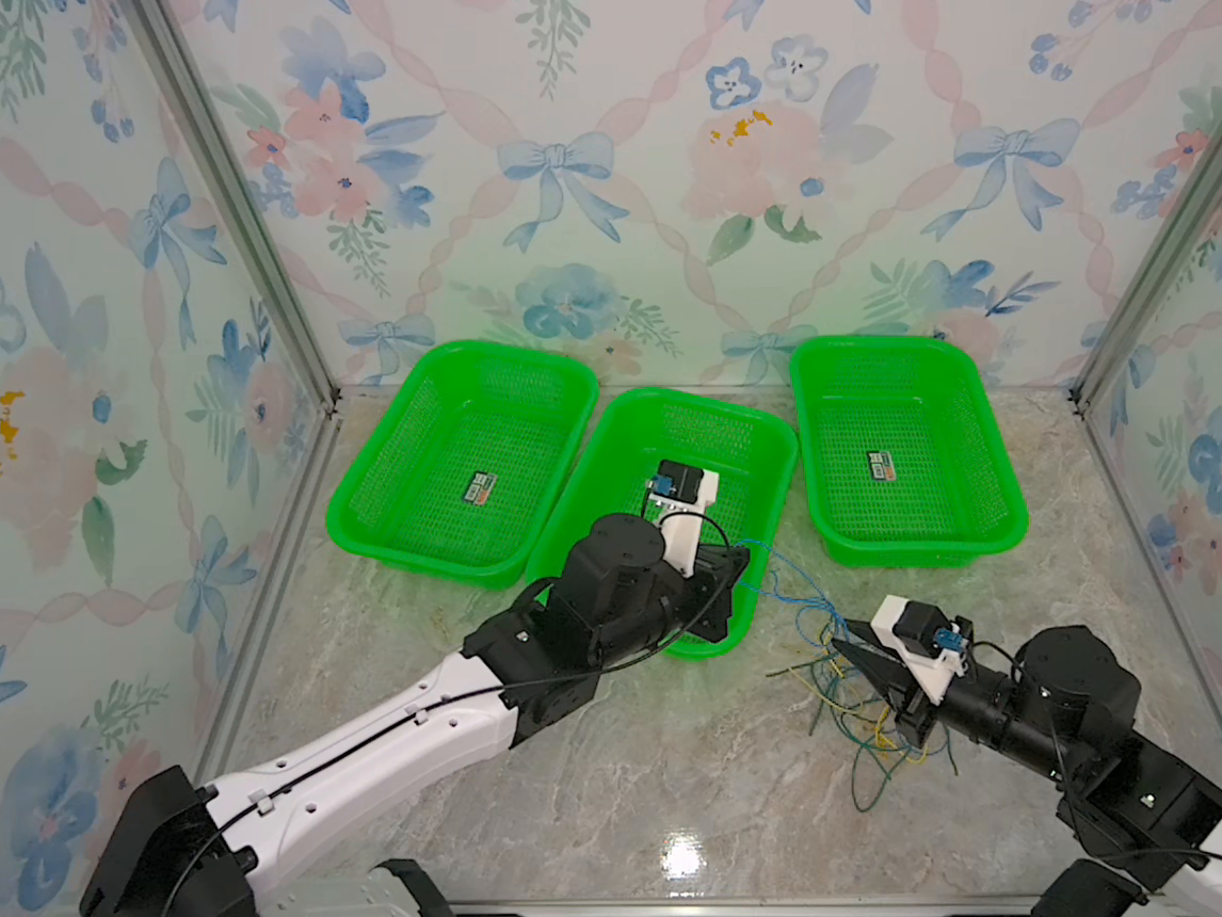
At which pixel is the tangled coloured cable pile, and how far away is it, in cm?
(840, 693), 91.6 cm
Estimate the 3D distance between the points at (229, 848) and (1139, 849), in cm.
56.1
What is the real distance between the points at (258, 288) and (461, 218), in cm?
29.8
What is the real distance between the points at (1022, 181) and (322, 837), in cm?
102.7
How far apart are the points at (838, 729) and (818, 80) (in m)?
0.732
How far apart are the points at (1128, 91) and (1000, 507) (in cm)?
50.0
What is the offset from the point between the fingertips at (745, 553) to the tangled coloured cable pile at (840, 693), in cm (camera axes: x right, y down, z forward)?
12.7, 17.8, 16.8
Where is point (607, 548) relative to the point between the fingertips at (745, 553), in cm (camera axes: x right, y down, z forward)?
-11.8, -2.3, -18.6
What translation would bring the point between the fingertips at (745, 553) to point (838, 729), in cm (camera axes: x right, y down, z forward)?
11.6, 20.6, 12.7
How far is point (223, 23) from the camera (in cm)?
85.3
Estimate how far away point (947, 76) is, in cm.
90.3
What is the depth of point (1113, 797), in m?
0.546
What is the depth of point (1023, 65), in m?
0.894
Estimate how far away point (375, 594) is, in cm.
100.6
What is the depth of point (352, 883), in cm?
60.6
